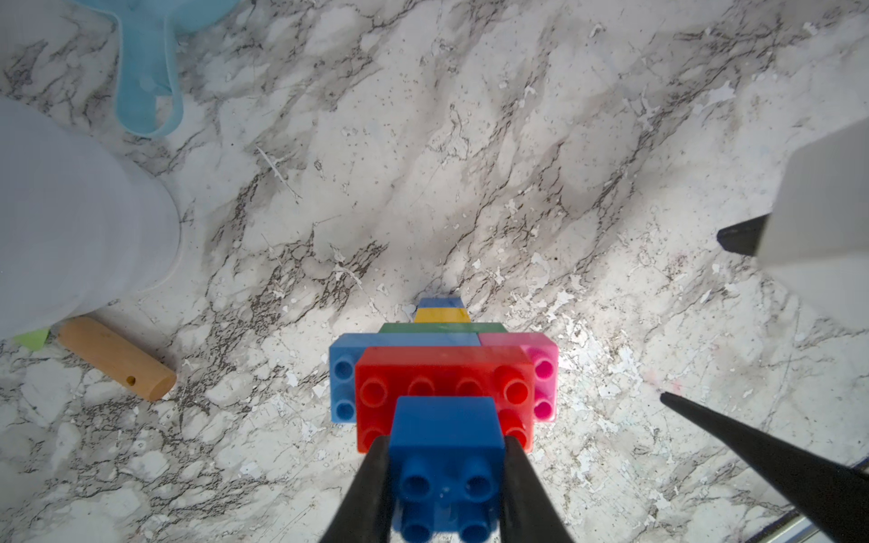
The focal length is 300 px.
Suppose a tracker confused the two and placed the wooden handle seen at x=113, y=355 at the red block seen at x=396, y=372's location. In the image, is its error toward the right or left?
right
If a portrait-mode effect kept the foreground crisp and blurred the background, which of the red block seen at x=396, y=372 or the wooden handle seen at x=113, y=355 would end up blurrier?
the wooden handle
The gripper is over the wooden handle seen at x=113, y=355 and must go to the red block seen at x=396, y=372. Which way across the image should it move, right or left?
right
